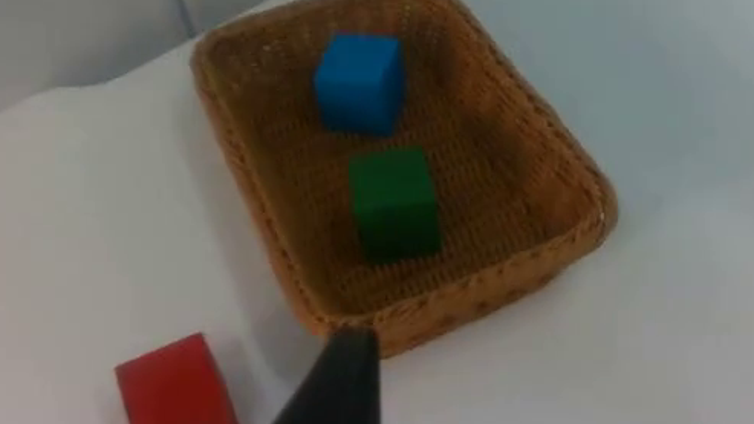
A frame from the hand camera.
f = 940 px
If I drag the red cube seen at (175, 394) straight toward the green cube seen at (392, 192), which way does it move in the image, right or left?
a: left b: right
b
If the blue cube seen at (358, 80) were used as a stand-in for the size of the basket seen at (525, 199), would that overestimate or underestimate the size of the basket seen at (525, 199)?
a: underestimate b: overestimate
a
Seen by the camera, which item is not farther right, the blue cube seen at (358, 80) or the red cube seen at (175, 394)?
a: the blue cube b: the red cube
b
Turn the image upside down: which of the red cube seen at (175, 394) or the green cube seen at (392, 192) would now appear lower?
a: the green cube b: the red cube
a
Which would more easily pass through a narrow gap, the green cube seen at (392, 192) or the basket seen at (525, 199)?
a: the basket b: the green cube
b
